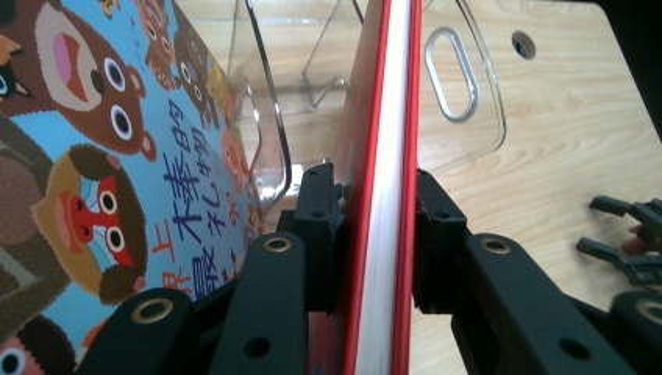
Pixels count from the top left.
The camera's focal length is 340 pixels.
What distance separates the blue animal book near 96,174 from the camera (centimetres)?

9.6 cm

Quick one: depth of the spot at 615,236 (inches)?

19.0 in

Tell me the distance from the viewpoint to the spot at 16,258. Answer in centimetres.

6.7 cm

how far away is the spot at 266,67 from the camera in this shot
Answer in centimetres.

20.6 cm

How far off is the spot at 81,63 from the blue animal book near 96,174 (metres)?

0.036 m

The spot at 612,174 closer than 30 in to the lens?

yes

